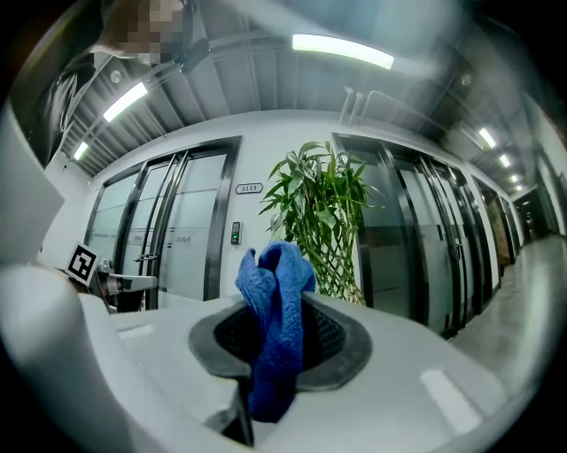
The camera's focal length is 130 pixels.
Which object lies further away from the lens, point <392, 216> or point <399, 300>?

point <392, 216>

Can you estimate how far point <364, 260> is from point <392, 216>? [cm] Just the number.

62.1

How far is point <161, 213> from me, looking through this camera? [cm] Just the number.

121.7

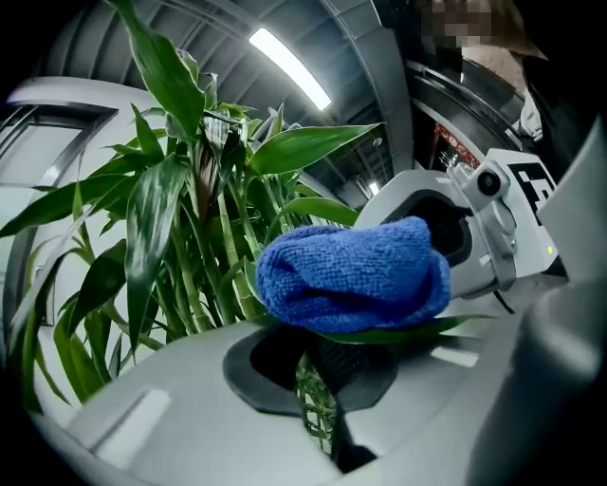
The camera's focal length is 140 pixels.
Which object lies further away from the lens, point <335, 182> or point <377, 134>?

point <335, 182>

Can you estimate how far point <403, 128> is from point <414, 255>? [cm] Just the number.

333.9

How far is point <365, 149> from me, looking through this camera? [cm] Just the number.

248.8

